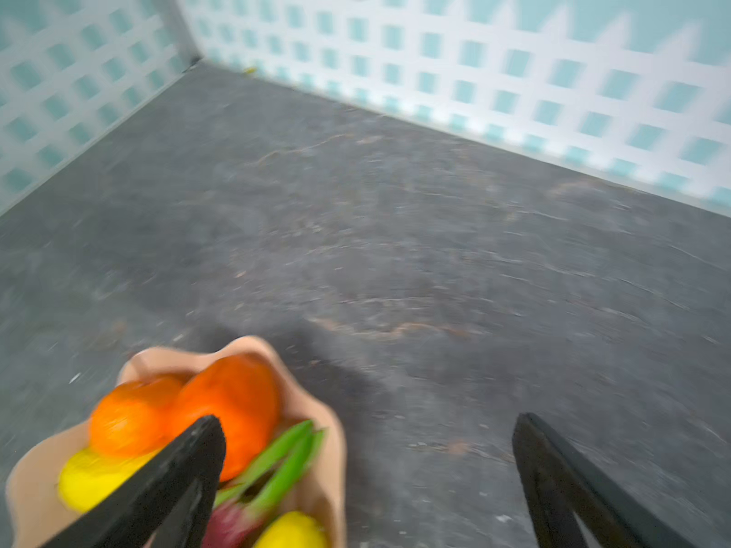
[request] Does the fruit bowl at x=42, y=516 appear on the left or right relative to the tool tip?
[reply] left
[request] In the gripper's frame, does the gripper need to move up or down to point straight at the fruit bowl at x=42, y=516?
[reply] down
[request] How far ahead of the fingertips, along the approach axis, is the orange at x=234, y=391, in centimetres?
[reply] 9.6 cm
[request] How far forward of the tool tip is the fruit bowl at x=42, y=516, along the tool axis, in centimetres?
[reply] 6.4 cm
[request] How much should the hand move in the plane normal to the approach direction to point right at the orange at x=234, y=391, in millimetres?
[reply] left by 94 mm / down by 88 mm
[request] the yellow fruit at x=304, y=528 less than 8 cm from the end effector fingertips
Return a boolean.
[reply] false
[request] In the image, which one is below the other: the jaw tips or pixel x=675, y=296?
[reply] the jaw tips
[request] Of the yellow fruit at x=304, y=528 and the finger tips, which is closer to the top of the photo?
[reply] the finger tips
